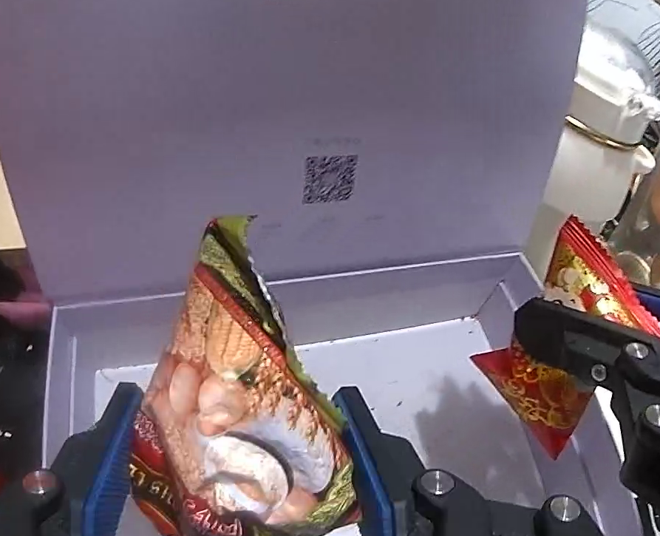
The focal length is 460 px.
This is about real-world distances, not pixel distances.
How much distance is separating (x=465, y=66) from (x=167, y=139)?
106 mm

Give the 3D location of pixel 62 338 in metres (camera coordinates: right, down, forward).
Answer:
(-0.103, 0.028, 0.152)

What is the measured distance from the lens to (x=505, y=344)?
23.1 cm

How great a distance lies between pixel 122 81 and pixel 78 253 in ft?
0.214

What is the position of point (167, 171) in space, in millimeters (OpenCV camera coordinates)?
(-51, -32, 136)

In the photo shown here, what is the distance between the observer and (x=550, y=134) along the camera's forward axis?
17.7 cm

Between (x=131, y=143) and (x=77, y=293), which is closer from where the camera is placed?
(x=131, y=143)

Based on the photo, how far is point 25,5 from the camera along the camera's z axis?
0.089 metres

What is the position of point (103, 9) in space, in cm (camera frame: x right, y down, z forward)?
(-5.8, -7.3, 9.9)

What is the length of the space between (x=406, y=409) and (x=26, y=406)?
18.7cm

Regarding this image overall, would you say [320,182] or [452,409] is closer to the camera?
[320,182]

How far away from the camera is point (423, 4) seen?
128 mm

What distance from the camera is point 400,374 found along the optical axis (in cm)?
22.4

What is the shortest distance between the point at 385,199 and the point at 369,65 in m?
0.053

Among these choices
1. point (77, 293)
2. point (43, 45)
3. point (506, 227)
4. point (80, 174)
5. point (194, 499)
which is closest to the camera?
point (194, 499)

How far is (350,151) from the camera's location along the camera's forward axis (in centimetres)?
15.4

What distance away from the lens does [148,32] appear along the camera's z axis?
10.8 cm

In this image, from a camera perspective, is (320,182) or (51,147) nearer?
(51,147)

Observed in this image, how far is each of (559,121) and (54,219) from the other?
0.674 feet

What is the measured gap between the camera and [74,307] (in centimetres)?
15.4

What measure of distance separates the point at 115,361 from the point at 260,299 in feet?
0.437

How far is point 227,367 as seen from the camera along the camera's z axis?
0.083 metres

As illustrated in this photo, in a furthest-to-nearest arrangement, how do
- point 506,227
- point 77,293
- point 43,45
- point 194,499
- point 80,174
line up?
point 506,227 > point 77,293 > point 80,174 > point 43,45 > point 194,499
